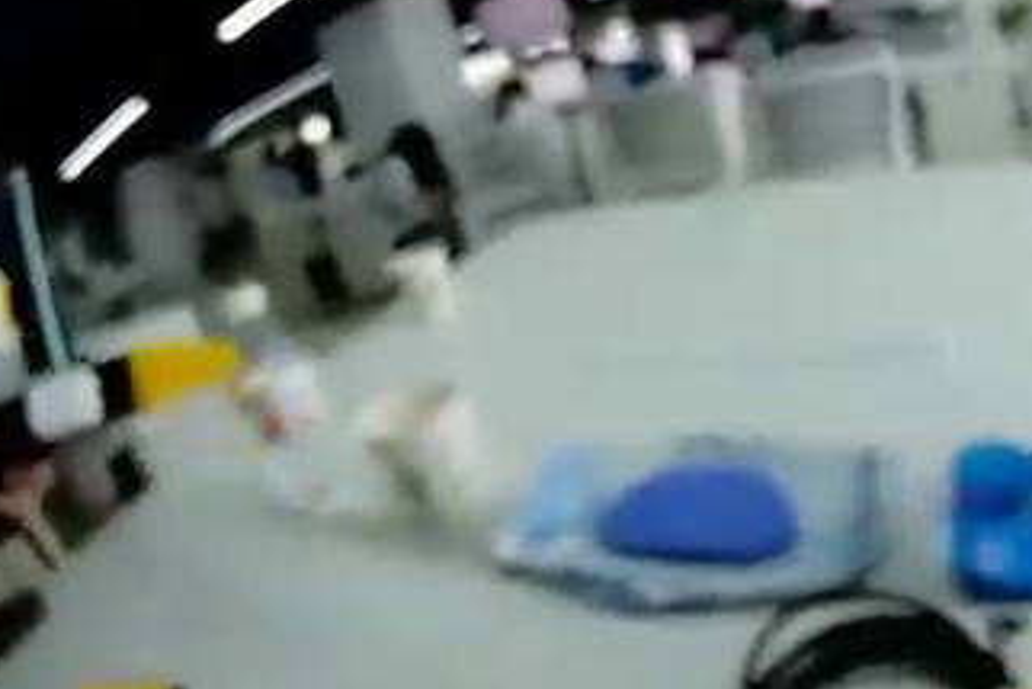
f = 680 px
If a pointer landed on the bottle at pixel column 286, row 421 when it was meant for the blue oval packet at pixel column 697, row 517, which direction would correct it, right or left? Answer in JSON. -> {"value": "right"}
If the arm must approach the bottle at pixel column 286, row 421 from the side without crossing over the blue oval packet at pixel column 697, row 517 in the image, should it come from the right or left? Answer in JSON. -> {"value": "left"}
